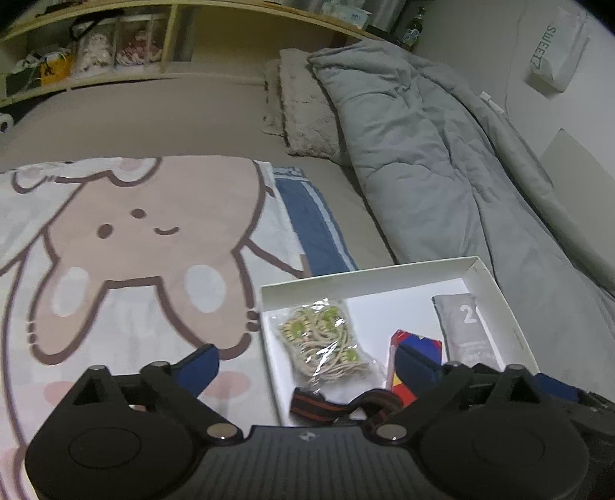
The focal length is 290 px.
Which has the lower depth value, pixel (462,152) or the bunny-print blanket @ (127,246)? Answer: bunny-print blanket @ (127,246)
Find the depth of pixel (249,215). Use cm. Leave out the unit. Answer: 39.0
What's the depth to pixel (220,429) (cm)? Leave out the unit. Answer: 6.2
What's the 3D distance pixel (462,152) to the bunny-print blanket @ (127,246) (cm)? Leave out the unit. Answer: 62.7
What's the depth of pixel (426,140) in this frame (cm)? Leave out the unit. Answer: 51.3
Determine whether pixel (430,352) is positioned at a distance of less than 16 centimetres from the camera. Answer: no
